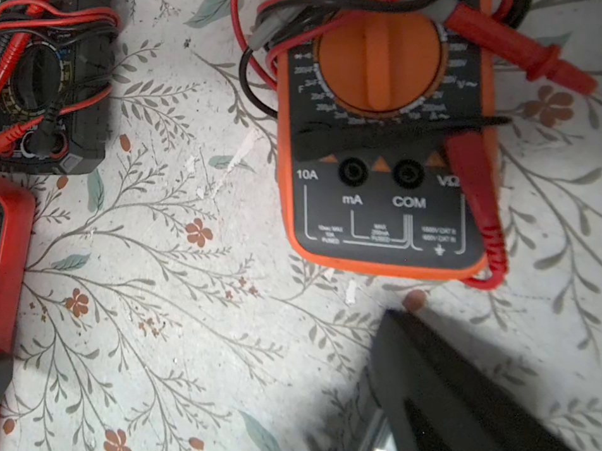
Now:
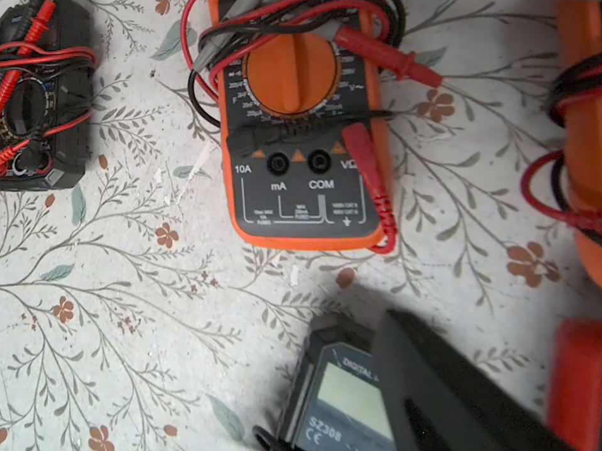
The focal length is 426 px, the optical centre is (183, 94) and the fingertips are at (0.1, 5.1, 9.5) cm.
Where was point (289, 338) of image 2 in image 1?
[340, 360]
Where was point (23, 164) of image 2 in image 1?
[34, 147]
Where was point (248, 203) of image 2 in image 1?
[311, 216]
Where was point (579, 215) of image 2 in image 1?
out of view
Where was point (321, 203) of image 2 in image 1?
[407, 224]
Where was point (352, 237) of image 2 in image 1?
[444, 268]
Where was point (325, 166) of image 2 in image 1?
[415, 180]
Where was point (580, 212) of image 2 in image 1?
out of view
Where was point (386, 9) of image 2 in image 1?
out of view
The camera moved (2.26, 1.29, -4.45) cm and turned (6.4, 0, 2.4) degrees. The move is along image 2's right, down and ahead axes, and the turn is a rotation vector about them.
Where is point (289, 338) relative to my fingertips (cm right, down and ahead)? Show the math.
Match in image 1: (340, 360)
Lens distortion: small
Without the rotation = (340, 360) rotated by (-6.4, 0, -2.4) degrees = (366, 424)
Disparity in y = 424 - 338 = 86 px
Pixels from centre = 424 - 94 = 330 px
Depth = (focal length * move down - pixels from centre * move ahead) / disparity = (426 * 1.29 - 330 * (-4.45)) / 86 = (549.54 - (-1468.5)) / 86 = 2018.04 / 86 = 23.5 cm
Right of the camera ≈ 5.9 cm
Down from the camera ≈ 12.6 cm
Offset = (right, down, depth) - fingertips = (5.9, 12.6, 23.5) - (0.1, 5.1, 9.5) = (5.8, 7.5, 14.0) cm
Between the fingers? no
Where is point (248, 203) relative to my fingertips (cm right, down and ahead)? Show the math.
Match in image 1: (311, 216)
Lens distortion: small
Without the rotation = (311, 216) rotated by (-6.4, 0, -2.4) degrees = (322, 264)
Disparity in x = 322 - 248 = 74 px
Pixels from centre = 322 - 183 = 139 px
Depth = (focal length * move right - pixels from centre * move ahead) / disparity = (426 * 2.26 - 139 * (-4.45)) / 74 = (962.76 - (-618.55)) / 74 = 1581.31 / 74 = 21.4 cm
Right of the camera ≈ 3.3 cm
Down from the camera ≈ 5.1 cm
Offset = (right, down, depth) - fingertips = (3.3, 5.1, 21.4) - (0.1, 5.1, 9.5) = (3.2, 0.0, 11.9) cm
Between the fingers? no
